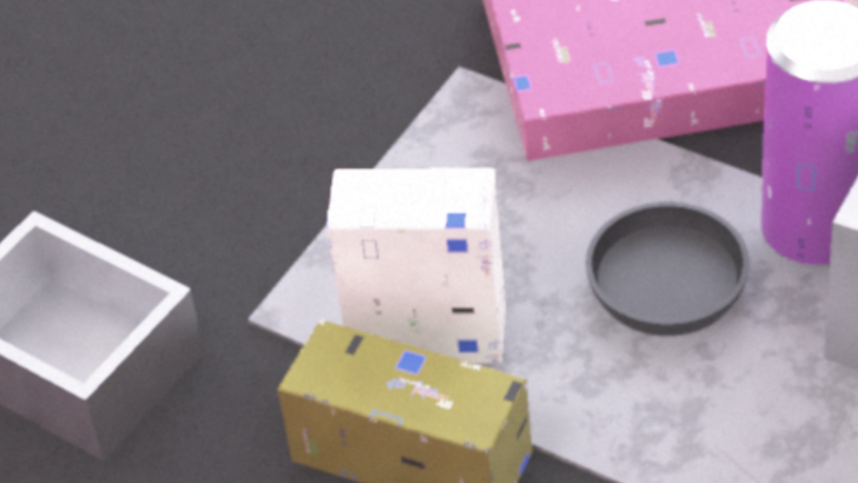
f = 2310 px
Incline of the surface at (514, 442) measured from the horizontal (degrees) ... 90
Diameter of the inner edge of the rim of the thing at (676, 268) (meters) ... 0.074
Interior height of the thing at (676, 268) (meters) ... 0.011
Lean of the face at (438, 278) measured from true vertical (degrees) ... 0
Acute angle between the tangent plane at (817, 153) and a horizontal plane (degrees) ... 90
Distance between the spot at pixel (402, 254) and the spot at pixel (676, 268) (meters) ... 0.157
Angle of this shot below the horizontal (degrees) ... 48
